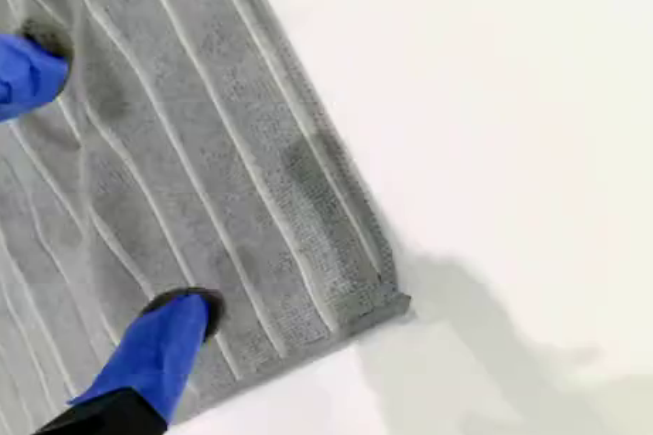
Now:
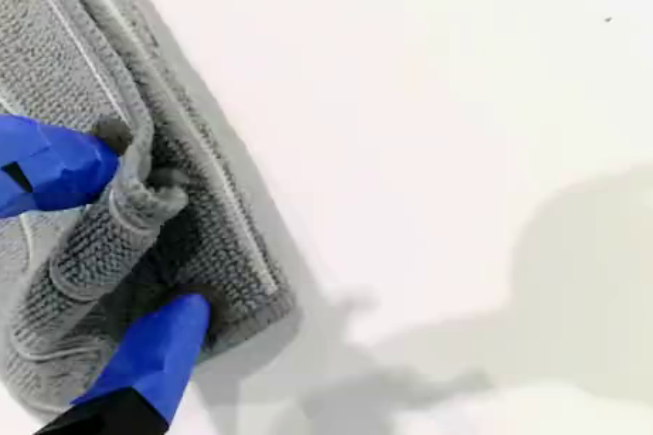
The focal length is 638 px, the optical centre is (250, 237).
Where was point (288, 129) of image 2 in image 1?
[366, 50]
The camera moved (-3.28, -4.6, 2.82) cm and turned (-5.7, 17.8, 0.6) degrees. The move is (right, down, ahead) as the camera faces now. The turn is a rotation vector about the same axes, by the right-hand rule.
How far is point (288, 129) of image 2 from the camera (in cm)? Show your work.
Match in image 1: (366, 50)
Lens distortion: small
Corrected for the turn = (366, 50) rotated by (5.7, -17.8, -0.6) degrees = (164, -20)
Shift in y = -20 - 129 = -149 px
Pixels from centre = -20 - 237 = -257 px
Depth = (focal length * move down - pixels from centre * move ahead) / shift = (638 * (-4.6) - (-257) * 2.82) / (-149) = (-2934.8 - (-724.74)) / (-149) = -2210.06 / (-149) = 14.8 cm
